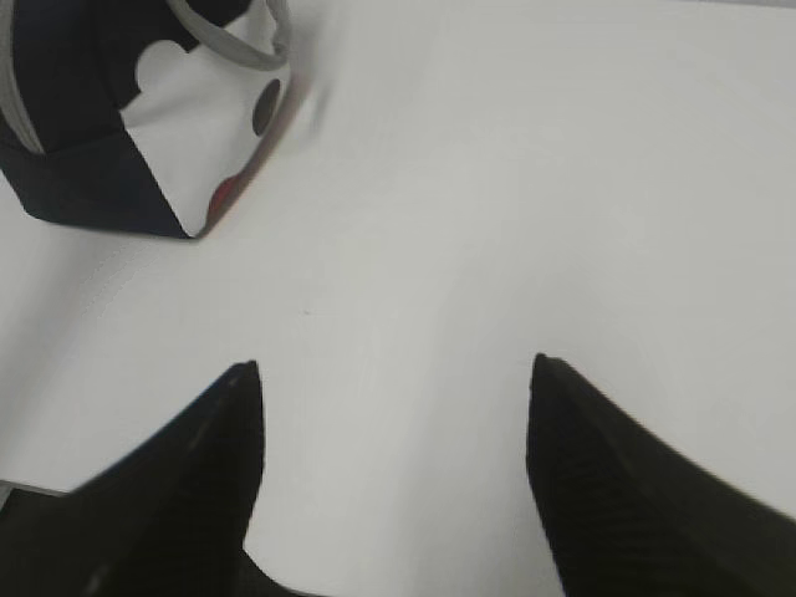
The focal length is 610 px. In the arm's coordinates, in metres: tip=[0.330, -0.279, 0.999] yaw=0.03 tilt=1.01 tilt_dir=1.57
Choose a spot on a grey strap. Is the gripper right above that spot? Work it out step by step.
Grey strap: at (217, 37)
Where the gripper would land: (364, 576)
Error right in the image ≈ -0.103 m
Error up in the image ≈ 0.309 m
Image right, in the arm's axes = (cos(yaw), sin(yaw)) = (cos(0.03), sin(0.03)) = (1.000, 0.030)
Image up, in the arm's axes = (-sin(yaw), cos(yaw)) = (-0.030, 1.000)
Move = error right × image right + error up × image up = -0.103 × (1.000, 0.030) + 0.309 × (-0.030, 1.000) = (-0.112, 0.306) m
Goal = tip + move = (0.330, -0.279) + (-0.112, 0.306) = (0.218, 0.027) m
Length of the move = √((-0.112)² + 0.306²) = 0.326 m
Lined up (within 0.02 m)? 0.326 ≥ 0.02, so no
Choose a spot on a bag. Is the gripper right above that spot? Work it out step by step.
Bag: at (139, 105)
Where the gripper would land: (364, 576)
Error right in the image ≈ -0.153 m
Error up in the image ≈ 0.275 m
Image right, in the arm's axes = (cos(yaw), sin(yaw)) = (cos(0.03), sin(0.03)) = (1.000, 0.030)
Image up, in the arm's axes = (-sin(yaw), cos(yaw)) = (-0.030, 1.000)
Move = error right × image right + error up × image up = -0.153 × (1.000, 0.030) + 0.275 × (-0.030, 1.000) = (-0.161, 0.270) m
Goal = tip + move = (0.330, -0.279) + (-0.161, 0.270) = (0.169, -0.009) m
Length of the move = √((-0.161)² + 0.270²) = 0.314 m
Lined up (within 0.02 m)? 0.314 ≥ 0.02, so no
